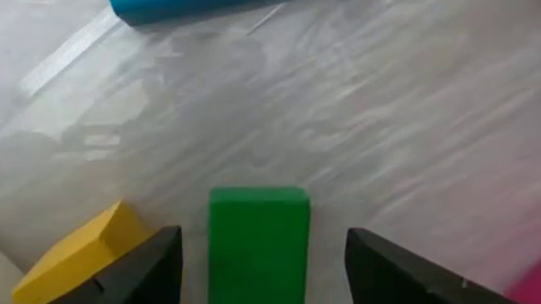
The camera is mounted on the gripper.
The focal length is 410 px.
[request] How should the TCP move, along its own three axes, to reach the green block @ [257, 261]?
[reply] left by 0.2 centimeters, down by 0.8 centimeters, forward by 0.3 centimeters
